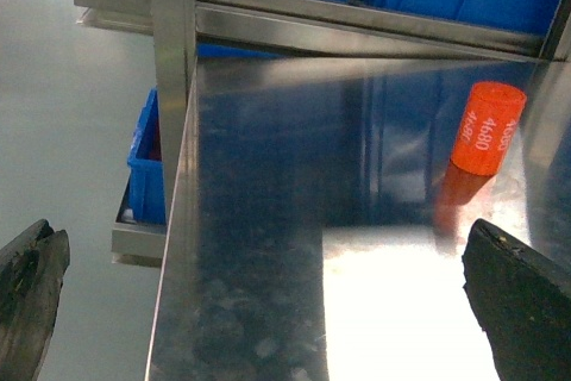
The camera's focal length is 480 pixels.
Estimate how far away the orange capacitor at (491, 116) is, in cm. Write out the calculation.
Real size ≈ 9.4 cm
Edge pixels: (473, 173), (503, 83)
Apparent size = √((503 - 473)² + (173 - 83)²) = 95 px
Depth = focal length · real size / apparent size = 480 · 9.4 / 95 = 47.5 cm
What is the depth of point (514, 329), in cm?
8.6
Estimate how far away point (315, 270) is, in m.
0.376
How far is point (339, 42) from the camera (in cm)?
75.6
